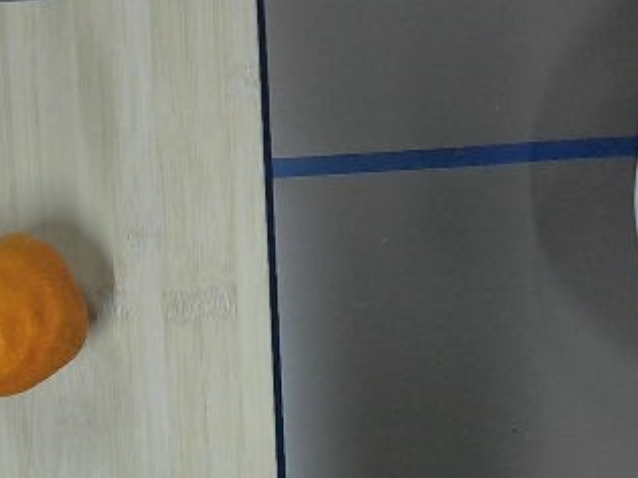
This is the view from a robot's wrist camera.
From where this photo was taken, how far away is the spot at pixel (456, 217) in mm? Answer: 493
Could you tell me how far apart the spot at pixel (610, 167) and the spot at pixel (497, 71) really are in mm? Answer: 76
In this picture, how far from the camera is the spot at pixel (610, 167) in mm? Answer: 493
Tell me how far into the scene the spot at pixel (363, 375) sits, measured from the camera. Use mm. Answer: 498
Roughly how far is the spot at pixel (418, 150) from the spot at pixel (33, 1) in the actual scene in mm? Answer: 209
